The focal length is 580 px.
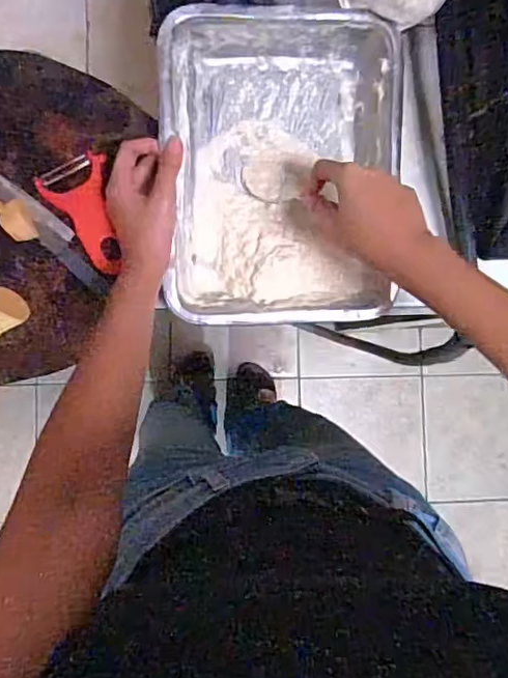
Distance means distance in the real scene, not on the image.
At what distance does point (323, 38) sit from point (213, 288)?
0.26 m

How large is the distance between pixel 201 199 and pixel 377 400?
0.95 meters

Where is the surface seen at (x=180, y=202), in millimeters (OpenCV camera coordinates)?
(-67, -126, 523)

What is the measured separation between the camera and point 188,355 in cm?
129.7

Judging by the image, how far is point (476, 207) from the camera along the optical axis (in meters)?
0.56

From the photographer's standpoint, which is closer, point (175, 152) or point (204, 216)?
point (175, 152)

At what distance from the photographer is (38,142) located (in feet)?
1.71

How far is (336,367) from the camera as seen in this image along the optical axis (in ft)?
4.50

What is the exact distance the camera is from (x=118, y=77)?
0.85 meters

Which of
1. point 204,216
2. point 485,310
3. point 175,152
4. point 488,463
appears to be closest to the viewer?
point 485,310

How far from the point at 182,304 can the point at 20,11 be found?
60.1cm

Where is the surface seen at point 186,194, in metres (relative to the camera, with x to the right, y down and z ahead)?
(-0.064, -0.137, 0.539)

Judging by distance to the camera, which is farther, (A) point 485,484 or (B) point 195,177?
(A) point 485,484

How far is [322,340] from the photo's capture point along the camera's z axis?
1.36 m

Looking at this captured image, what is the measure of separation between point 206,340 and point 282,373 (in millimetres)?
195

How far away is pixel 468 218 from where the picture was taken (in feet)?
1.84

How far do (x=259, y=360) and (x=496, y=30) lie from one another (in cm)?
92.4

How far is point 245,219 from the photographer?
55.1 cm

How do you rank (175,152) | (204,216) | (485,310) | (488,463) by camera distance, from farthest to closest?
1. (488,463)
2. (204,216)
3. (175,152)
4. (485,310)

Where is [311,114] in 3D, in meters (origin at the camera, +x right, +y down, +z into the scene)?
(0.056, -0.220, 0.554)

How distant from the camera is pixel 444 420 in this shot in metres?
1.38

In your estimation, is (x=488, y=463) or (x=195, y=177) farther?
(x=488, y=463)

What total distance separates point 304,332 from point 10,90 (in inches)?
36.55
